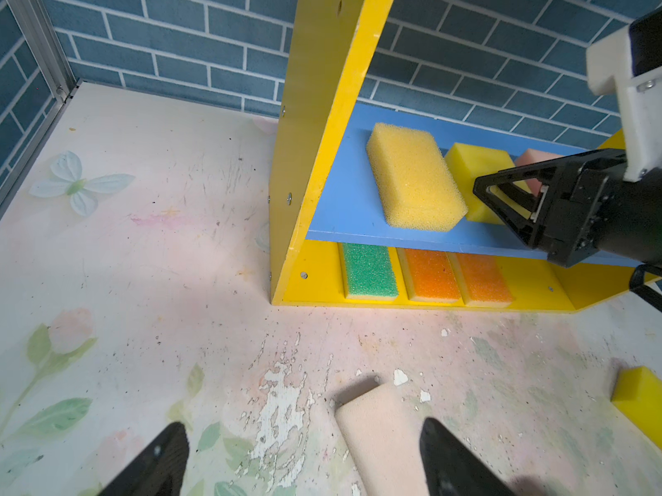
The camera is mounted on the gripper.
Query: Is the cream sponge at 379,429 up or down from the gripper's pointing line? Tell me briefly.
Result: You'd move down.
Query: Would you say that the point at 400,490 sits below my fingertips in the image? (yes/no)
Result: Yes.
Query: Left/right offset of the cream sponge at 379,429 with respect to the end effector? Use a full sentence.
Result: The side offset from the fingertips to the cream sponge at 379,429 works out to 90 mm right.
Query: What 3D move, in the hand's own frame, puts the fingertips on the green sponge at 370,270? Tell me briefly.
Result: You'd move 96 mm right, 80 mm down and 271 mm forward.
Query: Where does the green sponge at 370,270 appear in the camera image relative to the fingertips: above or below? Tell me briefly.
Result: In the camera image, the green sponge at 370,270 is above the fingertips.
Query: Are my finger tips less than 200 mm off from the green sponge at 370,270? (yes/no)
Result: No
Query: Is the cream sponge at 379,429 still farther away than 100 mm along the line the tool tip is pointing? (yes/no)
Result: Yes
